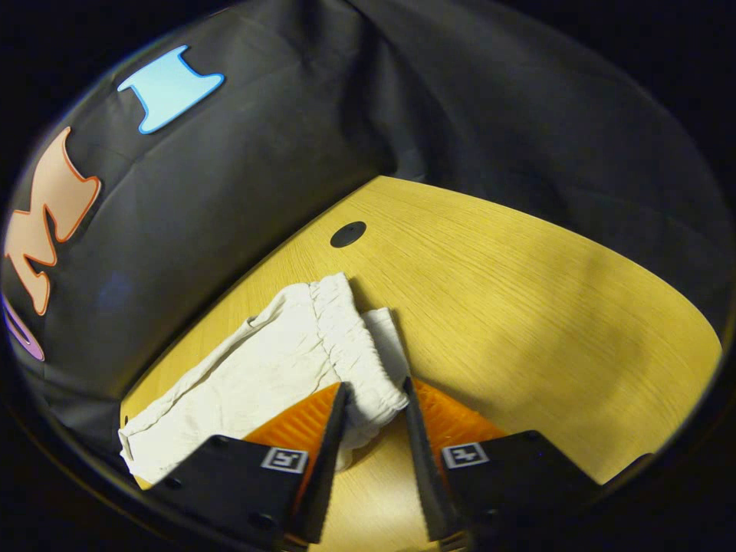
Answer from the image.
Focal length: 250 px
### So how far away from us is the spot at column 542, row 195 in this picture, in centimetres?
~39.8 cm.

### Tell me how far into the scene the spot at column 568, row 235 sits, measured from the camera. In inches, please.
~6.5 in.

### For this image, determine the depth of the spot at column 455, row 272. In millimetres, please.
~208 mm.

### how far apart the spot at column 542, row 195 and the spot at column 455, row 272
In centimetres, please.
~39.7 cm.

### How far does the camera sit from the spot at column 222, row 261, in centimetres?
~40.3 cm.

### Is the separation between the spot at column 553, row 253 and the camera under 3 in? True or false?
False.

